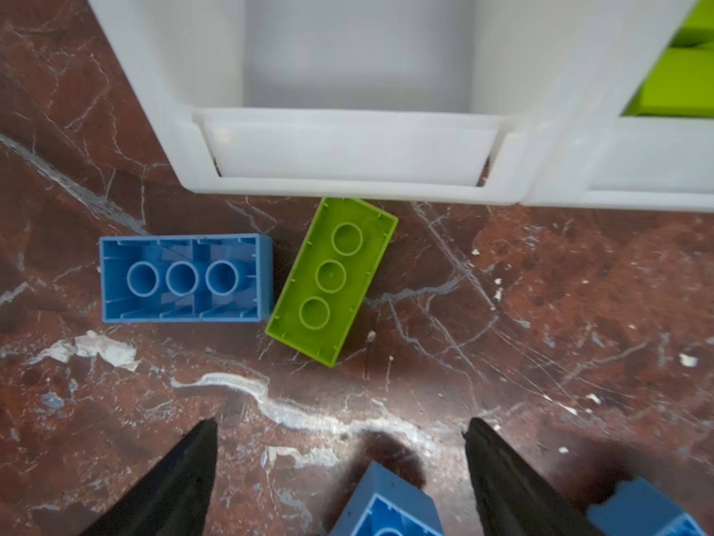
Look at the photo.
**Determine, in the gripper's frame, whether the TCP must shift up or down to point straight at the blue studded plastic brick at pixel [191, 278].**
up

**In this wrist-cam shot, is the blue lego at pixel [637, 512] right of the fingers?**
yes

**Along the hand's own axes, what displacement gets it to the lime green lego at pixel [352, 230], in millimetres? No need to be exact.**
right by 7 millimetres, then up by 45 millimetres, then forward by 57 millimetres

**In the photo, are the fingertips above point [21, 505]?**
yes

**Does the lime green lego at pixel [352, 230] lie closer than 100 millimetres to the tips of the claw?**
yes

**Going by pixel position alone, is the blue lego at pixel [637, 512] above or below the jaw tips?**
below

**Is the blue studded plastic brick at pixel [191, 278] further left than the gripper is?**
yes

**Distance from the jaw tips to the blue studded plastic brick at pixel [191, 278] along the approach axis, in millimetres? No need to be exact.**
about 48 millimetres

